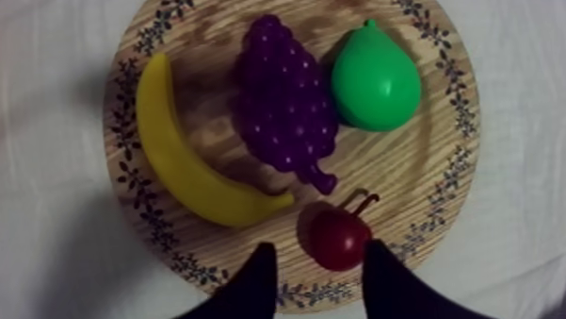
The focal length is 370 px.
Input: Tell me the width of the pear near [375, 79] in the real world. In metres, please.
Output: Just about 0.071 metres.
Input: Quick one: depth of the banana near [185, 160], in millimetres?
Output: Somewhere near 251 millimetres.
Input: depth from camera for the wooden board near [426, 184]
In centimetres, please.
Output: 31.1 centimetres.
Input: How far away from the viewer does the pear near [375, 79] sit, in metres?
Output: 0.245 metres.
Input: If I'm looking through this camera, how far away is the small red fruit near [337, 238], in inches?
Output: Roughly 10.7 inches from the viewpoint.
